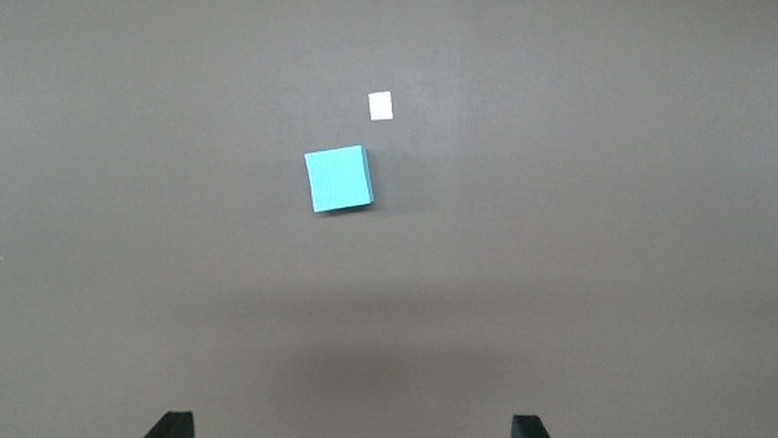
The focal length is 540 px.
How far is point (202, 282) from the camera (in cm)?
62.4
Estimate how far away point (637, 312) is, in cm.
61.6
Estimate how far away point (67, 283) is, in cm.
62.8
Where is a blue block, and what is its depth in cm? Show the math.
Location: (337, 171)
Edges: (310, 183), (369, 173)
Span in the image = √((369 - 310)² + (183 - 173)²) = 60 px
Physical span ≈ 6.1 cm
Depth = focal length · physical span / span in the image = 540 · 6.1 / 60 = 54.9 cm
